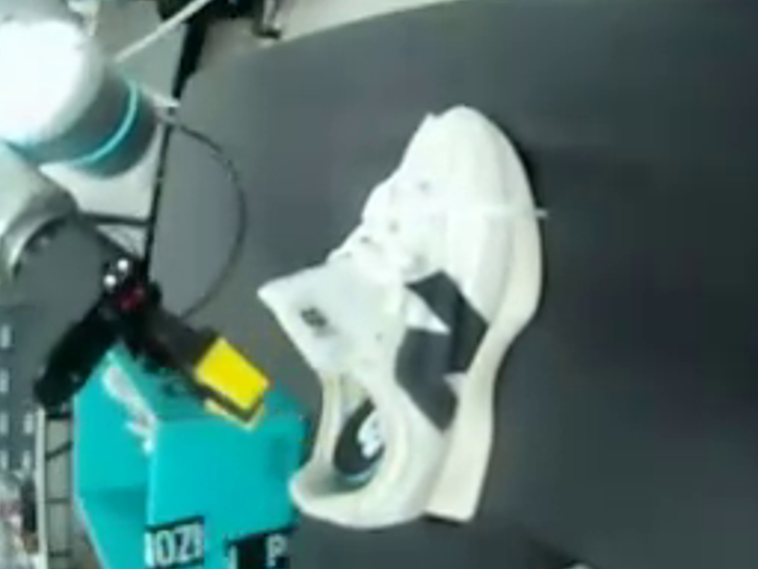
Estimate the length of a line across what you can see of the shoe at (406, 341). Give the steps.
Physical size ≈ 22.6 cm
Edge pixels: (393, 175), (420, 515)
Size in the image = √((420 - 393)² + (515 - 175)²) = 341 px
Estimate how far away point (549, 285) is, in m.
0.385
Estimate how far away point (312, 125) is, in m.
0.629
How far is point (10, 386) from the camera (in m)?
2.636
